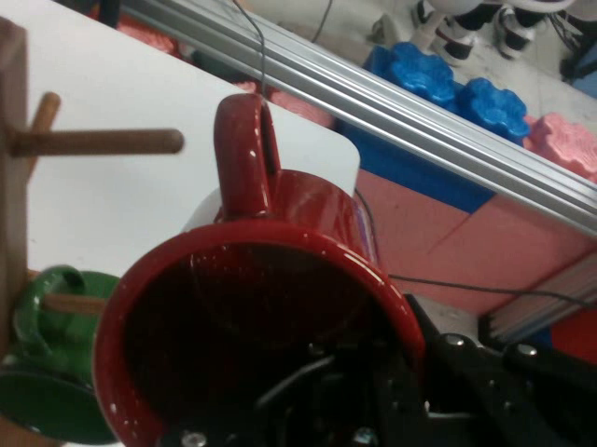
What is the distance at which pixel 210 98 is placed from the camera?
25.59 inches

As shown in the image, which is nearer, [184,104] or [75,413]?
[75,413]

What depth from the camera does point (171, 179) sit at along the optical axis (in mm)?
568

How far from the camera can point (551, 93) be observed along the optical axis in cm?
218.9

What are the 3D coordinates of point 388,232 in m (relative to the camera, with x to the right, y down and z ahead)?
(0.192, 0.021, 1.213)

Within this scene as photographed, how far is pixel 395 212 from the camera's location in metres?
1.154

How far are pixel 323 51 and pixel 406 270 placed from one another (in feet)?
2.050

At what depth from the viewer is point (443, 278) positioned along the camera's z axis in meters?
1.333

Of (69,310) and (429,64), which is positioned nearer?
(69,310)

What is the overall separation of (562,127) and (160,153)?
100.8 centimetres

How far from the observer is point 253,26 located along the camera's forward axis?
2.763 ft

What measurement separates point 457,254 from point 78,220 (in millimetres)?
919

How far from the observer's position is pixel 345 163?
0.676 metres

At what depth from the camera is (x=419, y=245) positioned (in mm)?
1235

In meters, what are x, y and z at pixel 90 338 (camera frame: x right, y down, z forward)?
(-0.118, 0.065, 0.320)

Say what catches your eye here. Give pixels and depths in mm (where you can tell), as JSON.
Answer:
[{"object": "red mug", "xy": [253, 326]}, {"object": "green mug", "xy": [47, 364], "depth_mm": 309}, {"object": "bare peg", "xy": [104, 142], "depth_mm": 196}]

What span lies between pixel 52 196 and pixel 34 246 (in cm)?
5.3
